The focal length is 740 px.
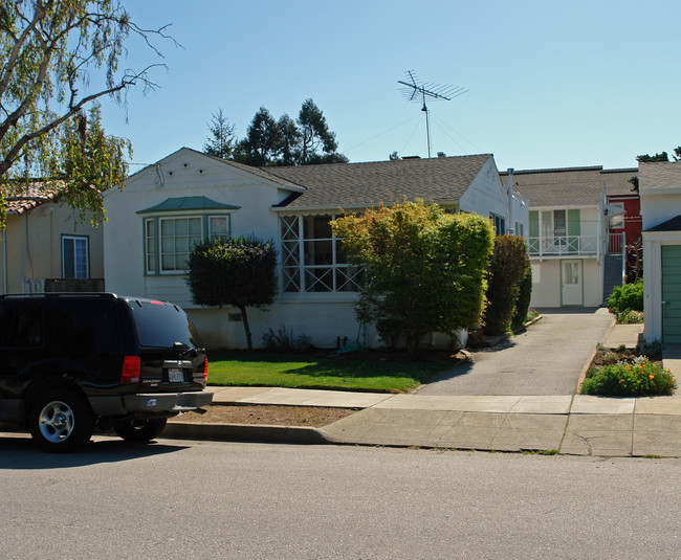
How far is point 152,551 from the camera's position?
515 cm

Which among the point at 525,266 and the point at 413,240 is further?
the point at 525,266

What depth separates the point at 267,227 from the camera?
19141 mm

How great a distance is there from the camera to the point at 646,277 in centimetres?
1644

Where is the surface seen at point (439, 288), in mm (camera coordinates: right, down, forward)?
(2041, 173, 15352)

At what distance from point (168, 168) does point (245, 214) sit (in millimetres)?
2527

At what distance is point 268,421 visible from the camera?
10.4 meters

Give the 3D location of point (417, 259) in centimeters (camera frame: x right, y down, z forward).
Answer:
(161, -44, 1560)

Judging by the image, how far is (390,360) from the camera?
16344 mm

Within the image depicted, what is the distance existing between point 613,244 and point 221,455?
111 feet

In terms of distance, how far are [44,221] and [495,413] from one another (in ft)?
56.6

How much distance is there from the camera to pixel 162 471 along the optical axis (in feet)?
25.3

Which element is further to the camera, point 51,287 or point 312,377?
point 51,287

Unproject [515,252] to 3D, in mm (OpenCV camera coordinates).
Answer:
(4614, -716, 19578)

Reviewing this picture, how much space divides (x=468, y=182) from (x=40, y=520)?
15.0 m

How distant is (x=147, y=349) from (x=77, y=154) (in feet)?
23.4

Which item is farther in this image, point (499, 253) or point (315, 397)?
point (499, 253)

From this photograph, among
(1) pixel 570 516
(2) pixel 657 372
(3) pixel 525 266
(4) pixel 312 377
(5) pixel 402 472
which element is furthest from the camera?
(3) pixel 525 266

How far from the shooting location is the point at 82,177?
14.4 metres

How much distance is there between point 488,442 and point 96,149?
975cm

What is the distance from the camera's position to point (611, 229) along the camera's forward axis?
3928 centimetres

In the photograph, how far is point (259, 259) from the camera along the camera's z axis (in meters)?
17.9

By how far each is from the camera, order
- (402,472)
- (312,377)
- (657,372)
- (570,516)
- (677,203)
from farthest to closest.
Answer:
(677,203), (312,377), (657,372), (402,472), (570,516)
